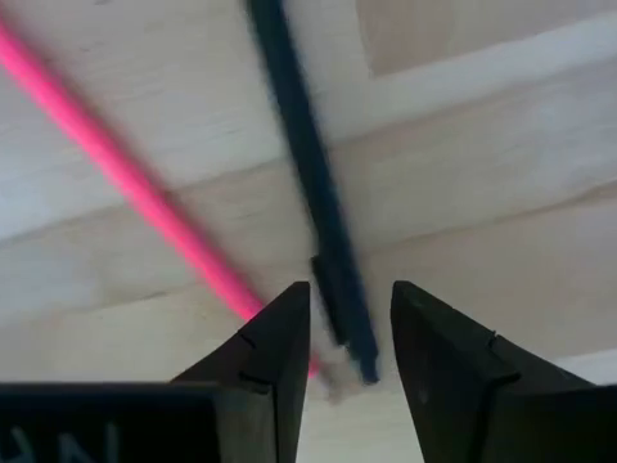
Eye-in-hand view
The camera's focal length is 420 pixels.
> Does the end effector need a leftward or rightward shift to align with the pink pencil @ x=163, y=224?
Left.
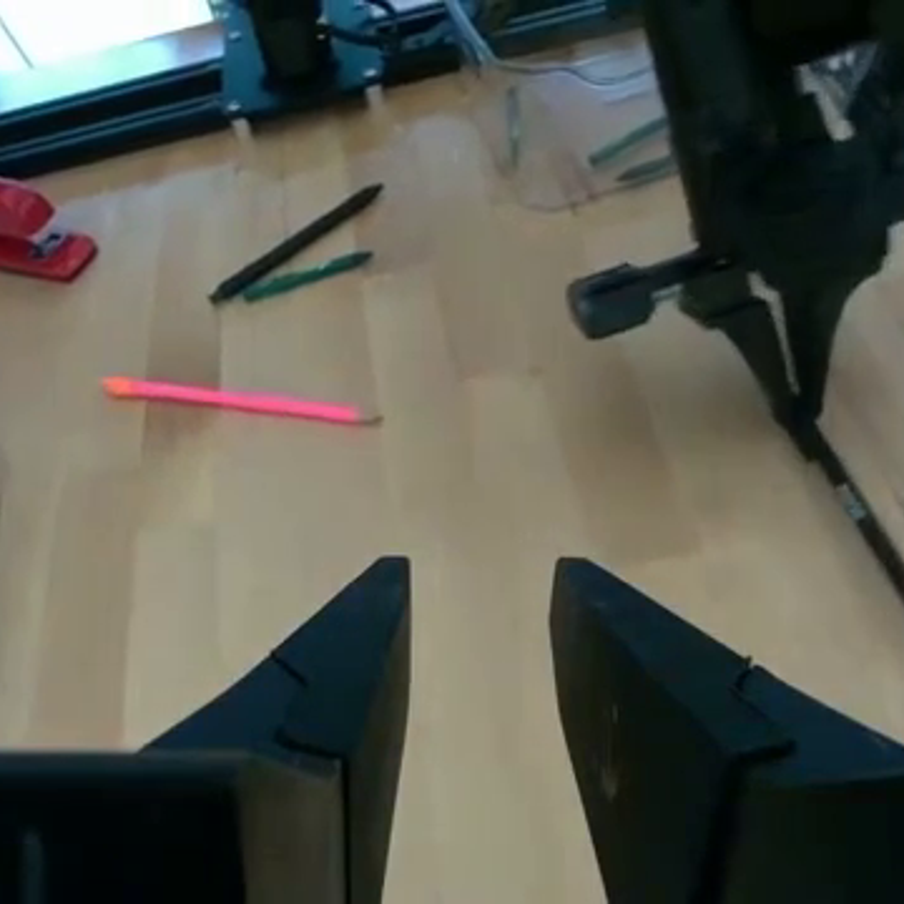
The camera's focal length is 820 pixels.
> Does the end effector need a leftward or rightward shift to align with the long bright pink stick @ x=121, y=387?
Left.
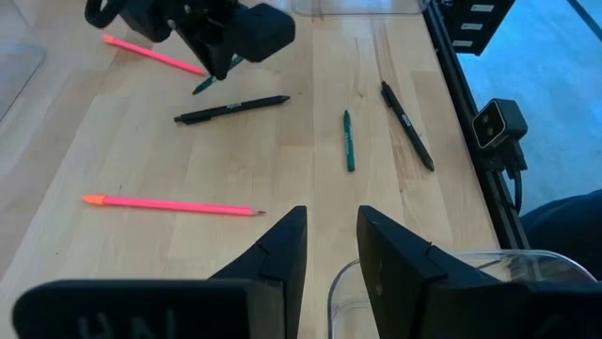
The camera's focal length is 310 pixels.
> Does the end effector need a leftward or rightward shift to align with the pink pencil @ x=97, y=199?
Left.
